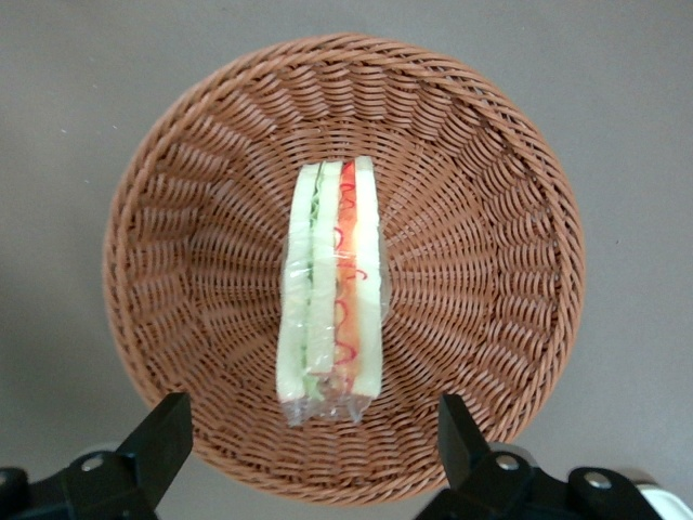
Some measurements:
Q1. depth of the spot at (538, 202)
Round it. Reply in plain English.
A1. Roughly 0.25 metres.

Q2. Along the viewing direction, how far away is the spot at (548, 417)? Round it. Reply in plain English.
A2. About 0.33 metres.

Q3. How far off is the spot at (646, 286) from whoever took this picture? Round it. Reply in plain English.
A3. The spot at (646, 286) sits about 0.31 metres away.

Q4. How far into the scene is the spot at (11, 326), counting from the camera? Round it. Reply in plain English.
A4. Somewhere near 0.32 metres.

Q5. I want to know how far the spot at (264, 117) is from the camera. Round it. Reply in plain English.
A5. It's roughly 0.27 metres from the lens.

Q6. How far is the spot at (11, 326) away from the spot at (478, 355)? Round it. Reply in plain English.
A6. 0.35 metres

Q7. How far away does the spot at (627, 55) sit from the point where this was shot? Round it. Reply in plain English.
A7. About 0.29 metres from the camera.

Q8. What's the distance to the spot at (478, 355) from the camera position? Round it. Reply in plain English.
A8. Estimated at 0.30 metres.

